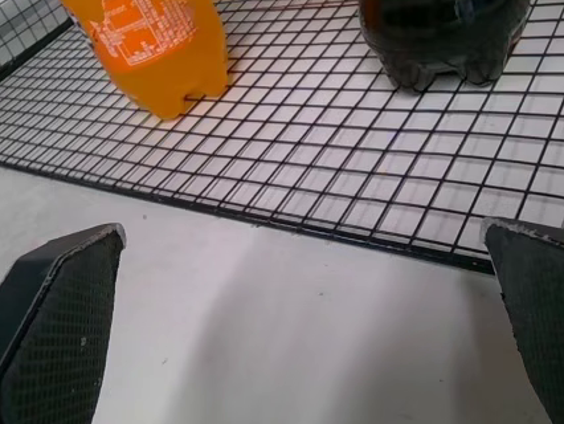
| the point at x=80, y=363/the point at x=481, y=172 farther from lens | The point at x=481, y=172 |
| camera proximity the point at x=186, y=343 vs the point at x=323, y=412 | The point at x=323, y=412 |
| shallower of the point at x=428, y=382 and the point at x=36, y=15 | The point at x=428, y=382 |
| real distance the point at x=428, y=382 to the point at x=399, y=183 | 68 millimetres |
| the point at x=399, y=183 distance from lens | 170 millimetres |
